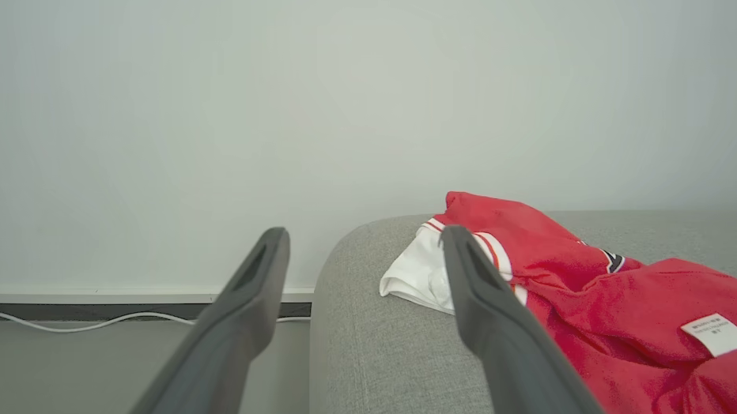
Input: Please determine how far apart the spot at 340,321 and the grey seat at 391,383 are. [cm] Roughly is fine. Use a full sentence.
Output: The spot at 340,321 and the grey seat at 391,383 are 8 centimetres apart.
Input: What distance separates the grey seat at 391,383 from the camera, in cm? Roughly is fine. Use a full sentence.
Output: Seen from the camera, the grey seat at 391,383 lies at a depth of 26 centimetres.
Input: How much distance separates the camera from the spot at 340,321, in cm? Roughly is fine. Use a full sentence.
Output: The range from the camera to the spot at 340,321 is 33 centimetres.
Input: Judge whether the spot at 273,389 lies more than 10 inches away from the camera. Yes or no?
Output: yes
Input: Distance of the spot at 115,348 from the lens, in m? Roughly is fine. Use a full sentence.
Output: From the lens, the spot at 115,348 is about 0.60 metres away.
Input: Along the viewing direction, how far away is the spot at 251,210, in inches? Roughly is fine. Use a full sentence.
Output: The spot at 251,210 is at a depth of 23 inches.
